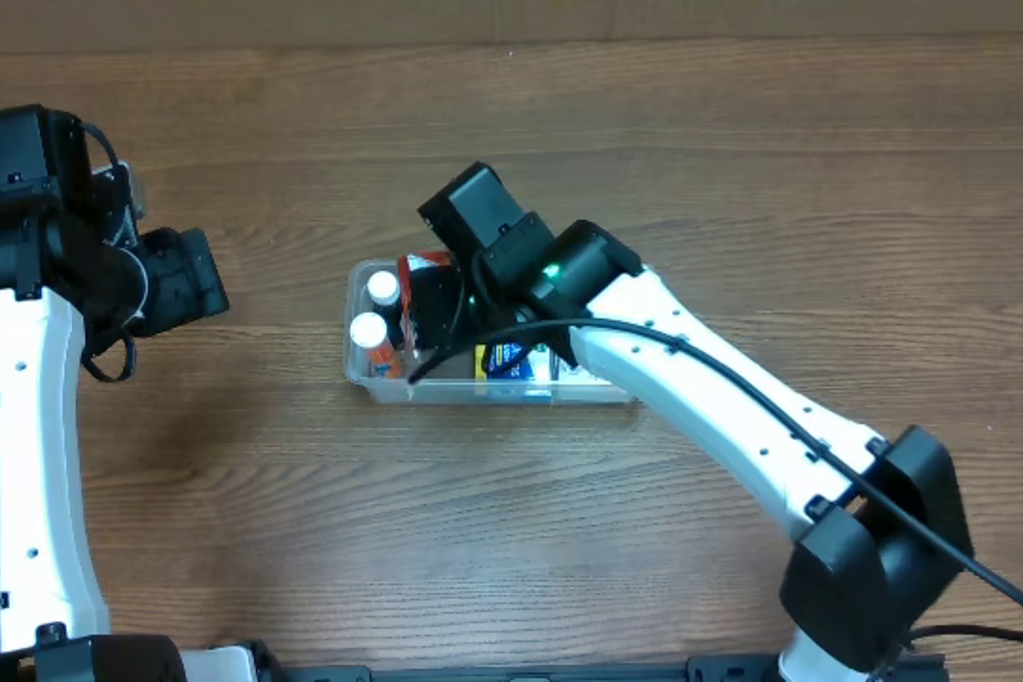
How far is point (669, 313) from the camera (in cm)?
51.2
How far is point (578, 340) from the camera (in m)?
0.53
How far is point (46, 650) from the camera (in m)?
0.38
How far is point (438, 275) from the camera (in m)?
0.70
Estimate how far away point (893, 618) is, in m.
0.46
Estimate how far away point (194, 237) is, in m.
0.66
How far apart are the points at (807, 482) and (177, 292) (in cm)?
44.3
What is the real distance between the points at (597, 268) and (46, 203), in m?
0.32
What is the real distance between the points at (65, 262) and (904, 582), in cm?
48.3
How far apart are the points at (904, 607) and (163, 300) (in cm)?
51.5
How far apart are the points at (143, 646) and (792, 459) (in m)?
0.35
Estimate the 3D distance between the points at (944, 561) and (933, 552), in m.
0.008
